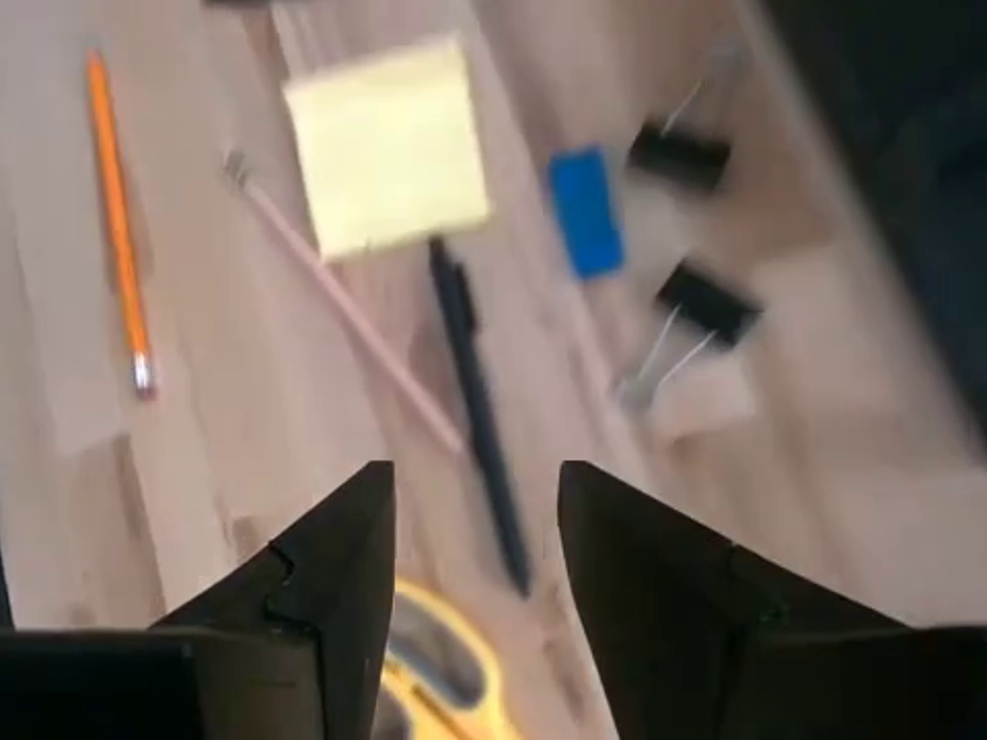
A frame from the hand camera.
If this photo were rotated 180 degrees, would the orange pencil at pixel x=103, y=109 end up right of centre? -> yes
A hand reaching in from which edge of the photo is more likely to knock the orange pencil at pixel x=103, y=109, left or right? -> left
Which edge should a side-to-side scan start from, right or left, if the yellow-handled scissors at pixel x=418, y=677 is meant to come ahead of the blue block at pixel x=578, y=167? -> left
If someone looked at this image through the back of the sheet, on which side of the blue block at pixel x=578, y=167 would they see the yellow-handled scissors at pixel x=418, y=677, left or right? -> right
